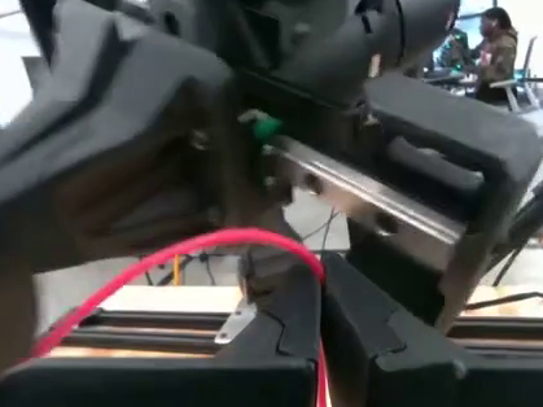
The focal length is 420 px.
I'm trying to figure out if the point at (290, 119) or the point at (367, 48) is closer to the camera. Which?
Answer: The point at (290, 119), I think.
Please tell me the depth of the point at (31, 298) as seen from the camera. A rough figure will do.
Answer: I'd say 10 cm.
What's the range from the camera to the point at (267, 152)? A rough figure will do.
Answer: Depth: 11 cm.
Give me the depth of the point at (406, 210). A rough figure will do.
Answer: Roughly 9 cm.
